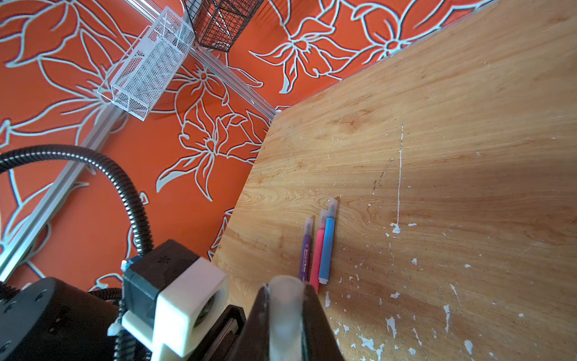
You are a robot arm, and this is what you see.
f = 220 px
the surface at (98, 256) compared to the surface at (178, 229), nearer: the surface at (98, 256)
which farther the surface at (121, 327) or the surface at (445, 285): the surface at (445, 285)
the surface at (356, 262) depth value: 318 millimetres
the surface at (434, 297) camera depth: 234 millimetres
